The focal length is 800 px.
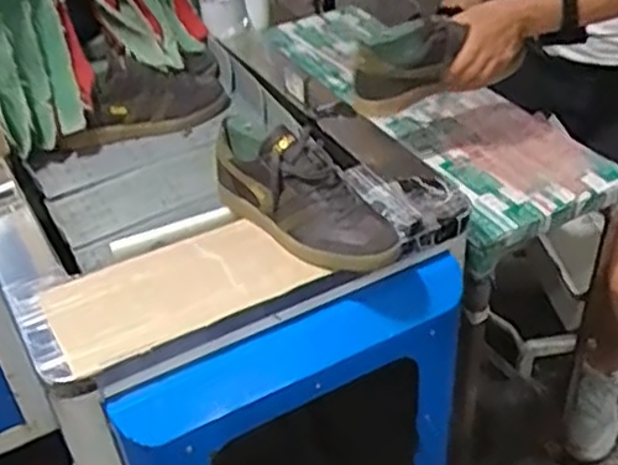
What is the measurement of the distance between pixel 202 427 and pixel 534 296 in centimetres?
143.0

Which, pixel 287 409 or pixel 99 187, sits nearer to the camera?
pixel 287 409

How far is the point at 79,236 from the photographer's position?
1229 mm

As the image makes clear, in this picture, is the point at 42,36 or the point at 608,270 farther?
the point at 608,270

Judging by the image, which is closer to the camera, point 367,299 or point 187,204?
point 367,299

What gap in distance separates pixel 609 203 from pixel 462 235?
0.322m

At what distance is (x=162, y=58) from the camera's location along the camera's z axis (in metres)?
1.441

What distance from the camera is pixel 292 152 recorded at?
103.3cm

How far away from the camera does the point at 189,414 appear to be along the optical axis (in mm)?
960

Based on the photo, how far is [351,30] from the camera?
6.222ft

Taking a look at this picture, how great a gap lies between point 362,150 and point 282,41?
532 mm

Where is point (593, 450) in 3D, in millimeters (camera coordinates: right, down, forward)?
(631, 483, 1710)

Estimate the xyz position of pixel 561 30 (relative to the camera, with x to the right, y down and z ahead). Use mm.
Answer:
(408, -325, 1288)

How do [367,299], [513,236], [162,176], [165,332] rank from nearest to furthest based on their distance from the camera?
1. [165,332]
2. [367,299]
3. [513,236]
4. [162,176]

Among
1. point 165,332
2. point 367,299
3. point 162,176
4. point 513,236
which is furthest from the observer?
point 162,176

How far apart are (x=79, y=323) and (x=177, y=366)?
132mm

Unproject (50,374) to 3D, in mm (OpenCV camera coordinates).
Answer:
(-288, 159, 900)

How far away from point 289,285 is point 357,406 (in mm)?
235

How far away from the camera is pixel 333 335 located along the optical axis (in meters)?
1.043

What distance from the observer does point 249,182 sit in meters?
1.077

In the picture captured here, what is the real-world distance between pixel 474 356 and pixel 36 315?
0.717 metres

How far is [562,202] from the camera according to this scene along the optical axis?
1.269 m

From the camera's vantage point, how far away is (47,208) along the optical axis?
124.3 cm
